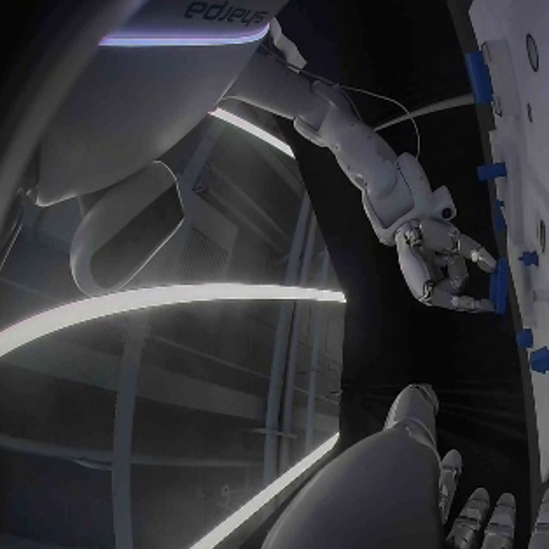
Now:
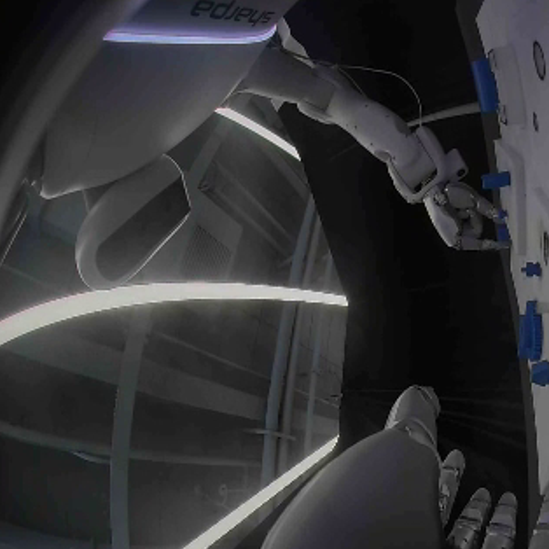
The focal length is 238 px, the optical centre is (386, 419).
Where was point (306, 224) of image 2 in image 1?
[302, 221]
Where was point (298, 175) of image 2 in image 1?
[292, 173]
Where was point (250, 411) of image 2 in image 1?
[250, 411]
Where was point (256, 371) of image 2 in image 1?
[255, 371]
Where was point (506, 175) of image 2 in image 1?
[501, 166]
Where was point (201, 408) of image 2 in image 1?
[202, 410]
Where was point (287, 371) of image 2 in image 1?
[286, 369]
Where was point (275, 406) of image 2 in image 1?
[275, 405]
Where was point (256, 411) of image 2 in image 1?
[256, 411]
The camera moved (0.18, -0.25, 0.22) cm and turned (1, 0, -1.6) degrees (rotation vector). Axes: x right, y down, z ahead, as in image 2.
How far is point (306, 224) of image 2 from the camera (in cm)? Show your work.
Same point in image 1: (302, 221)
Lens distortion: too large to triangulate
Estimated depth ≈ 233.0 cm
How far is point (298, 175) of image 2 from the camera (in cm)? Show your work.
Same point in image 1: (292, 173)
Lens distortion: too large to triangulate
Estimated depth ≈ 244.5 cm
